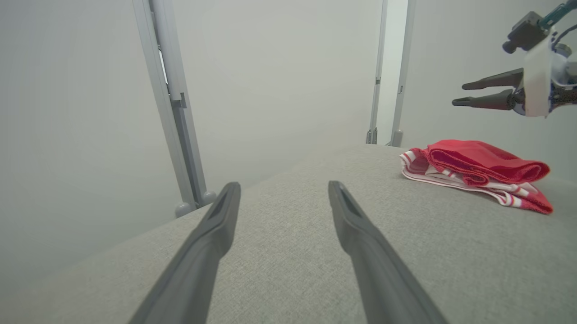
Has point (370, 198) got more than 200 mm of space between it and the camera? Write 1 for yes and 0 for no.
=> 1
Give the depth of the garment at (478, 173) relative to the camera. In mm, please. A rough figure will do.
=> 275 mm from the camera.
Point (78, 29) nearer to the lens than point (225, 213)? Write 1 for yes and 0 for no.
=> 0
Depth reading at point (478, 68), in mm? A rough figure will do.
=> 818 mm.
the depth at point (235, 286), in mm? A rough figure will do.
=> About 169 mm.
